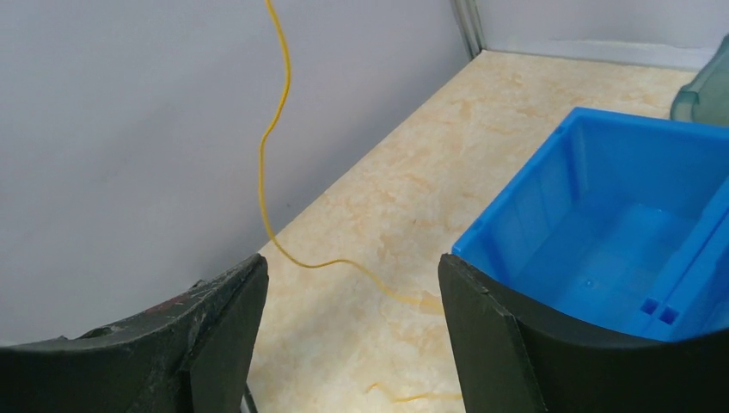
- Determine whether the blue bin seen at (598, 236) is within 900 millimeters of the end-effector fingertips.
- yes
